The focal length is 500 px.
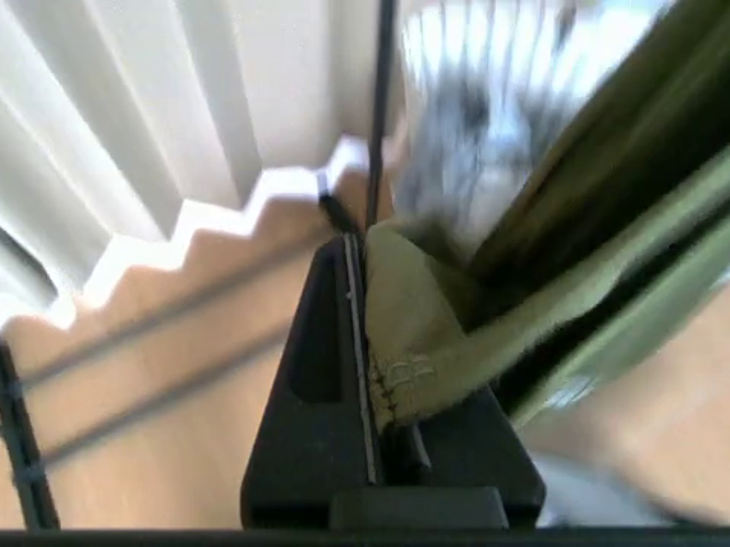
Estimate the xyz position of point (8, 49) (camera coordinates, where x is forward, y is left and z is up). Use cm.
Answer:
(57.0, 43.5, 27.4)

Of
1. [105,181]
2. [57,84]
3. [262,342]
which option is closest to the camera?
[57,84]

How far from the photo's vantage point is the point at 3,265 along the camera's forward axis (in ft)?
2.600

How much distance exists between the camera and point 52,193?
79.9cm

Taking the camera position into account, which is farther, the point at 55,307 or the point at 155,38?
the point at 55,307

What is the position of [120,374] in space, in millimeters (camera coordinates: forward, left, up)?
(909, 464, -191)

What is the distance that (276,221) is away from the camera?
3.537 feet

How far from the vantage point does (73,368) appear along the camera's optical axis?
90.8 centimetres

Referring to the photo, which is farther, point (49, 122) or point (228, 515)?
point (228, 515)

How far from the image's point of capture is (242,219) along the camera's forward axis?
3.504ft

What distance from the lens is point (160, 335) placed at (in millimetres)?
949

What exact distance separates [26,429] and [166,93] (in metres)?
0.645

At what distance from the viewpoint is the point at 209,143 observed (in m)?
0.857

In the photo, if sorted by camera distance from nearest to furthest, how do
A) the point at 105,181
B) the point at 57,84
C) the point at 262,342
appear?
the point at 57,84, the point at 105,181, the point at 262,342

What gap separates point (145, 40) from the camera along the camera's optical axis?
66.4 centimetres

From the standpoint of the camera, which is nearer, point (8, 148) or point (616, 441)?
point (8, 148)

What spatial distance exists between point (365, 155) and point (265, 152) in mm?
240

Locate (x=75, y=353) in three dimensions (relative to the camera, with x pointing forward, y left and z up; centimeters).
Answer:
(92.1, 56.2, -15.4)

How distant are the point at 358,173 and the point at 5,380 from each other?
819 mm

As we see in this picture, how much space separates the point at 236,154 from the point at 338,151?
255 mm

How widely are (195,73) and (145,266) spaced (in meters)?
0.459

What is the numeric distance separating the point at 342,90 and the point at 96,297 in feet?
2.115

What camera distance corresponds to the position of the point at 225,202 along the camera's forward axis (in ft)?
3.330
